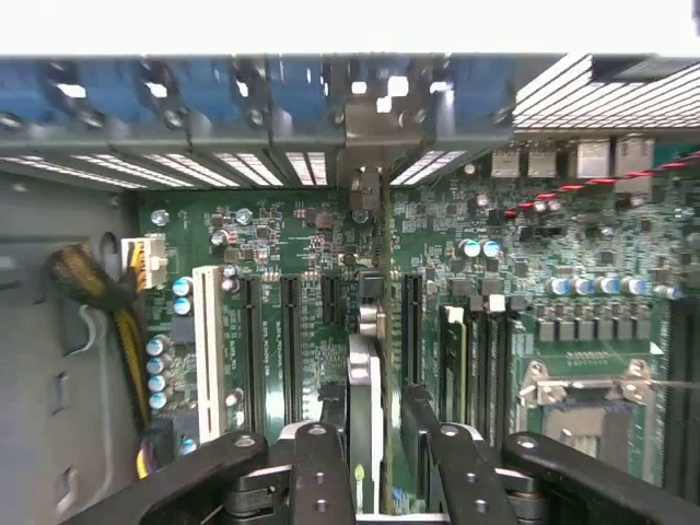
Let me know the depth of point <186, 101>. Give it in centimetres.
9.8 cm

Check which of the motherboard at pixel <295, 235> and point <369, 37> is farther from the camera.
the motherboard at pixel <295, 235>

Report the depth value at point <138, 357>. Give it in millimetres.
209 mm

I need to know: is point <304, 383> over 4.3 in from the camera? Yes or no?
yes

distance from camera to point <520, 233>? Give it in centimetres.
22.1 cm

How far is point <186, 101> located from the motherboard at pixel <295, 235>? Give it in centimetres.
12.2 cm

